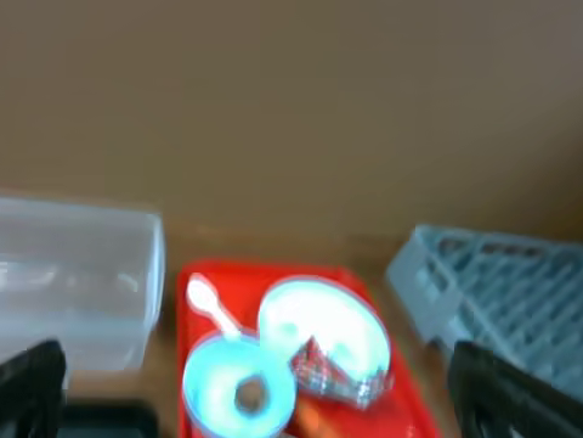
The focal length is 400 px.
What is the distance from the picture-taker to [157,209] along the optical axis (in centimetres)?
63.9

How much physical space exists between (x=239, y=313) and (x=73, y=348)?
0.675 ft

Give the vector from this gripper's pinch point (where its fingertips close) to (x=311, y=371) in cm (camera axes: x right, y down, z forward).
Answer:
(3.1, 14.8, 37.7)

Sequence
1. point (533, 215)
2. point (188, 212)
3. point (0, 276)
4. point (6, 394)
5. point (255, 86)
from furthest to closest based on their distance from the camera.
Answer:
point (533, 215)
point (188, 212)
point (255, 86)
point (0, 276)
point (6, 394)

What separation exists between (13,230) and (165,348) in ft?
0.80

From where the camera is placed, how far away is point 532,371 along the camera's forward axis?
1.927 ft

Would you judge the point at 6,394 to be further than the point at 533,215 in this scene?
No

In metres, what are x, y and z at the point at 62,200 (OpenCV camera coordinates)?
(-0.357, -0.029, 0.586)

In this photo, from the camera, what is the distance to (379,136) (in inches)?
26.39

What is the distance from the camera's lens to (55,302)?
44.8cm

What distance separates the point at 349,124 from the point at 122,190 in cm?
38.6

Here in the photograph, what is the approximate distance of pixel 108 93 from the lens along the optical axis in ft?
1.74

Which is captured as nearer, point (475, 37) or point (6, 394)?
point (6, 394)

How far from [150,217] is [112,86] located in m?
0.19

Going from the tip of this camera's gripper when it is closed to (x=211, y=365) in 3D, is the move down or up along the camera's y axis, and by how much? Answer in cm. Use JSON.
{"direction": "down", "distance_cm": 12.9}

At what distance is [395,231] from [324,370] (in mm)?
404

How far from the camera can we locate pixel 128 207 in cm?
62.1

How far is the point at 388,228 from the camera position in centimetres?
81.0

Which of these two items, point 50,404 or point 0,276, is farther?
point 0,276

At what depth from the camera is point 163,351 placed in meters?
0.45

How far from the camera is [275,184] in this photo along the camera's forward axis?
2.251 feet

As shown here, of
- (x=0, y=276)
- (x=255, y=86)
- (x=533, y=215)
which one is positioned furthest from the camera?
(x=533, y=215)

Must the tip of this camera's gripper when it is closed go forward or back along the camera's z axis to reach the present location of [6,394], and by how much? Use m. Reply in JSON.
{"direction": "back", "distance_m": 0.026}

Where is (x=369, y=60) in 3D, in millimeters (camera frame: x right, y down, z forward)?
(113, -231, 583)

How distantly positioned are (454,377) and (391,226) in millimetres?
732

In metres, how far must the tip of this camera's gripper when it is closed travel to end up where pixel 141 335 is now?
0.35

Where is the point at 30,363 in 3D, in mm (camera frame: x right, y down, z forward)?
(-54, 30, 77)
